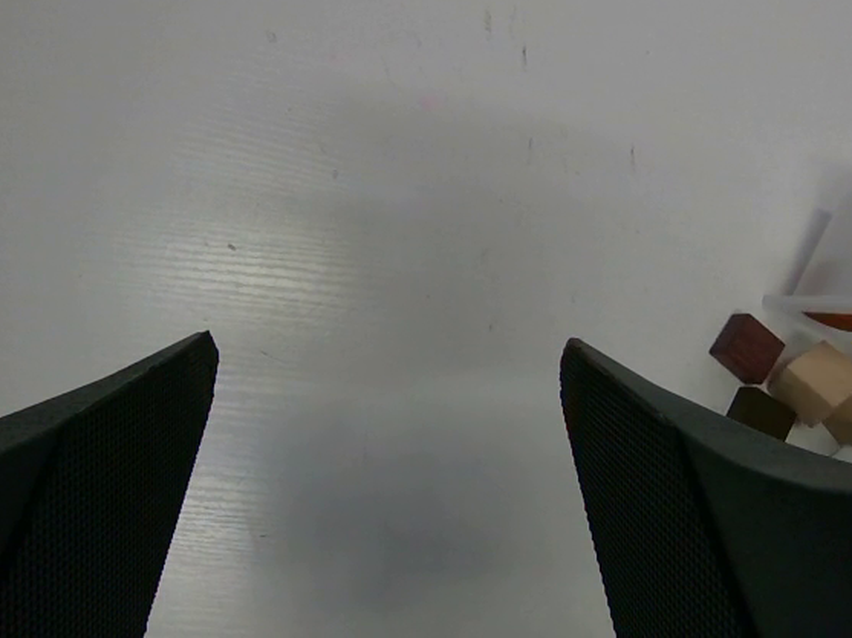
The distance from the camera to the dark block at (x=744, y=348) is 13 inches.
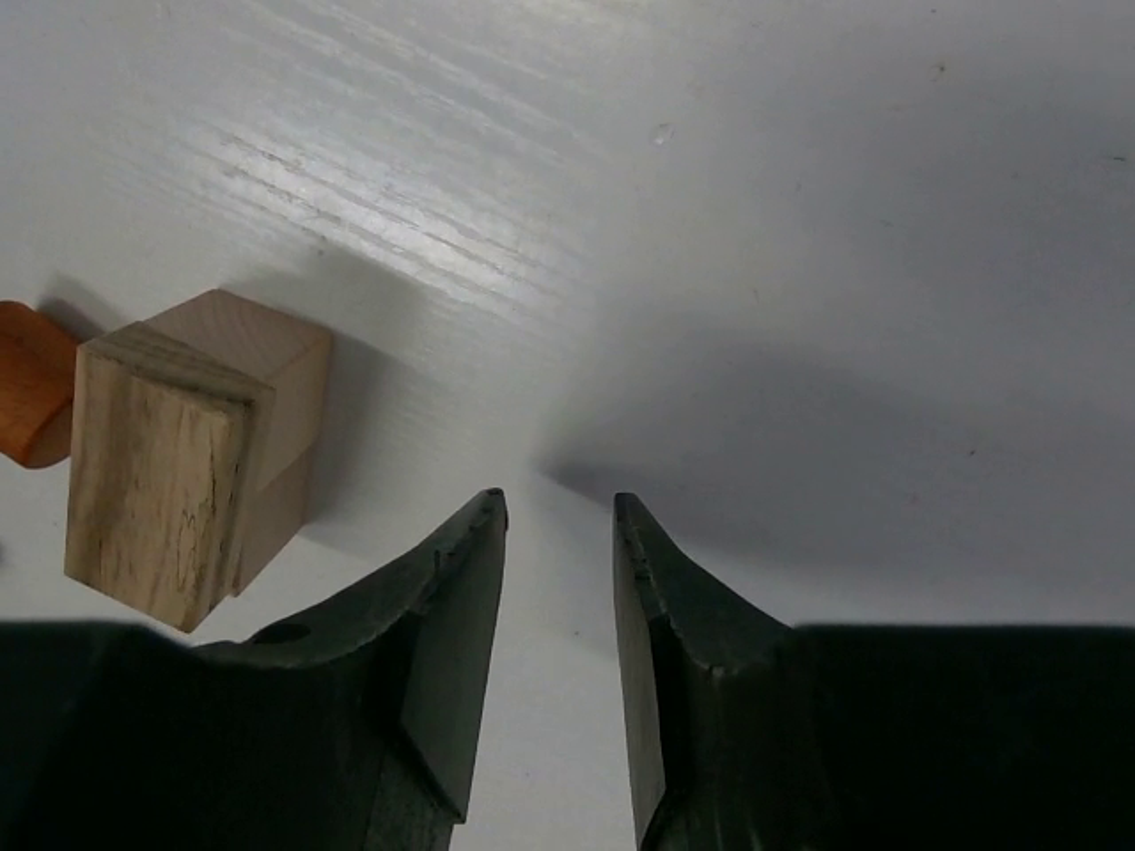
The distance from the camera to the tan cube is 5 inches.
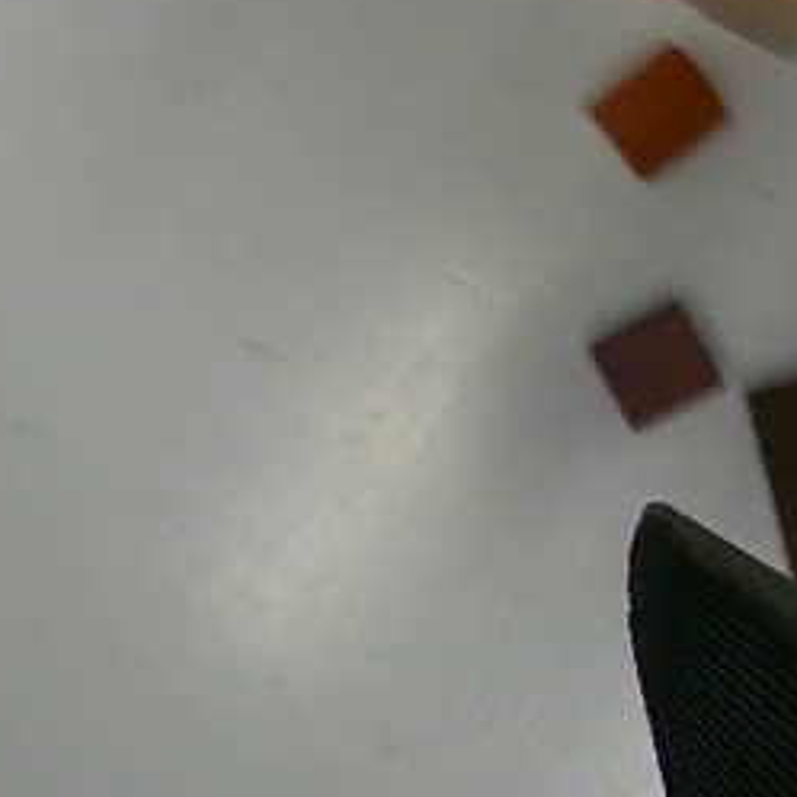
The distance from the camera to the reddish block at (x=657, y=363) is 14 inches.
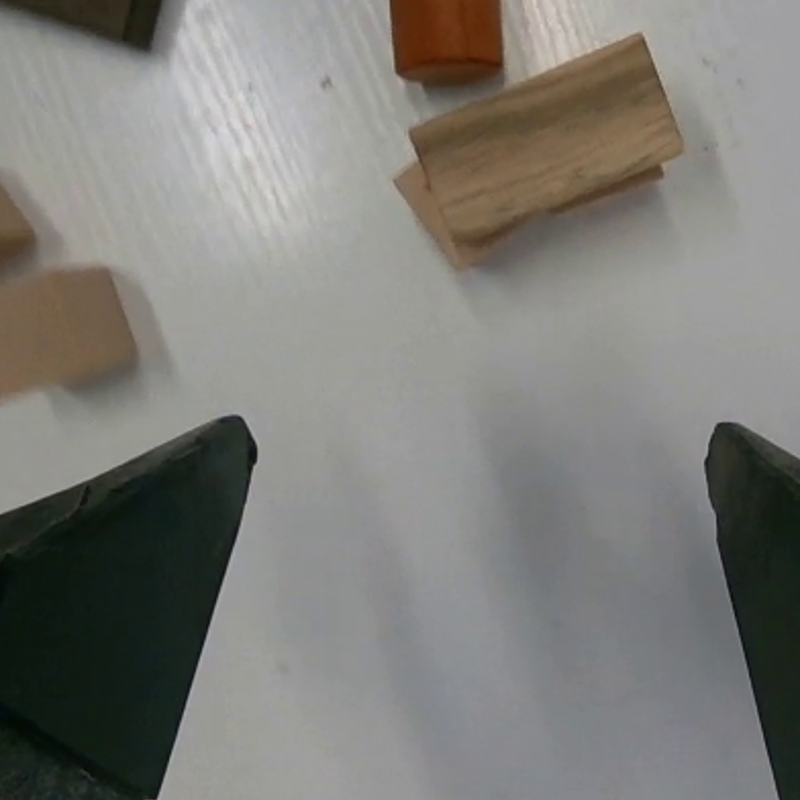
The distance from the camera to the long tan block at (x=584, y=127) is 7 inches.
